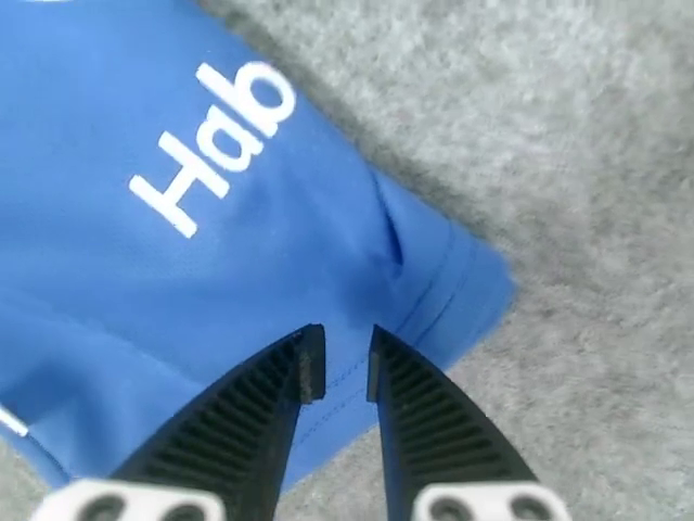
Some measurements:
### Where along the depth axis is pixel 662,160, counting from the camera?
118 mm

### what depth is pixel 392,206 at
119 mm

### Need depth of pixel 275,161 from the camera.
118 mm

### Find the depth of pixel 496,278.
127 mm

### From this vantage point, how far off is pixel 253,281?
128 mm

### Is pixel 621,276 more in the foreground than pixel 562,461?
yes

